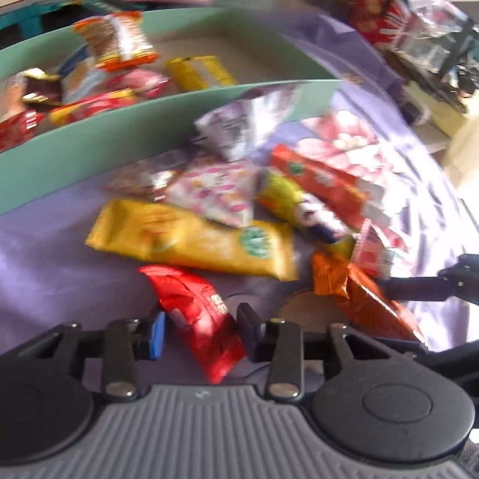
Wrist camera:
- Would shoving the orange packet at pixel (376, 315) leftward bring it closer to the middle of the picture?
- Yes
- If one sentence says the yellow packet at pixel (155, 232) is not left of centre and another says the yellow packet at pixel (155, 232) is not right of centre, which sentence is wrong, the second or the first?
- The first
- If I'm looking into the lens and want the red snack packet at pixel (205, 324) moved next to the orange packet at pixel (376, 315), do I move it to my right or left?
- Left
